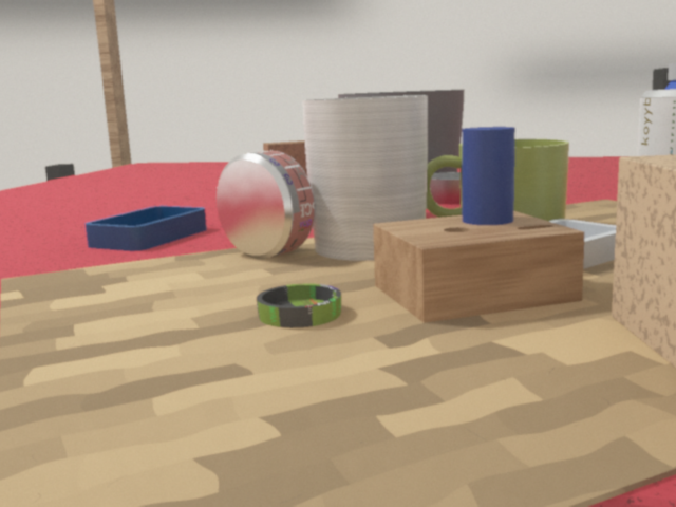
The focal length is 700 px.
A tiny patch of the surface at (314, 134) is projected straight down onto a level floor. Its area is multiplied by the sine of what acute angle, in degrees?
1

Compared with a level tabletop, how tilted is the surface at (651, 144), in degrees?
90

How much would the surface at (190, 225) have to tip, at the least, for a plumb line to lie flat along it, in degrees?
0

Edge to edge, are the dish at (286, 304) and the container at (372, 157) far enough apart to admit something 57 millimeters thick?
Yes

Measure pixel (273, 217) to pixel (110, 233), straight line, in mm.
181

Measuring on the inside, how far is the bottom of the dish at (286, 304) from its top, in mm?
9

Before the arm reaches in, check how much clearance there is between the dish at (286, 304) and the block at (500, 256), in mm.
37

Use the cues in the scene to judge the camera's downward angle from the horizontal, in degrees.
13

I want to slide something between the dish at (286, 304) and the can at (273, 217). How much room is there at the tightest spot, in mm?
102

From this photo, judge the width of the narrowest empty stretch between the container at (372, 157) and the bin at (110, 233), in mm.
148

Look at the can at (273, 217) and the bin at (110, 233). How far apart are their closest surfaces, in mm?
83

